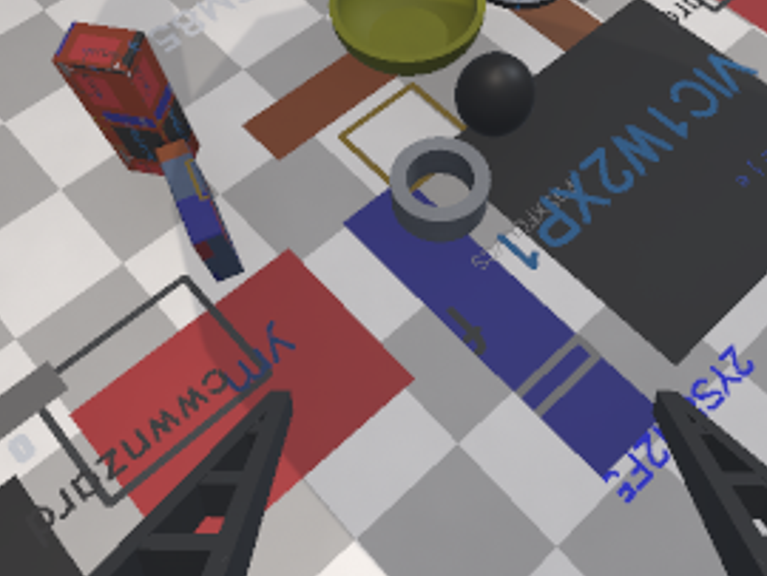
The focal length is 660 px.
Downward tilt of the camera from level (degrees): 64
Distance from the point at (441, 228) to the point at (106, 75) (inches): 6.0
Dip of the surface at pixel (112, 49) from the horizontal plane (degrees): 1
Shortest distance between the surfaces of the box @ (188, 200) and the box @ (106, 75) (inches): 0.3
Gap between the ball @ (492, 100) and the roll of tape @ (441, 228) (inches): 0.5
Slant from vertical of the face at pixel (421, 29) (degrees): 90
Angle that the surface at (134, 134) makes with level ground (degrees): 90
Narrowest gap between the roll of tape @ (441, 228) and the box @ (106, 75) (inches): 4.0
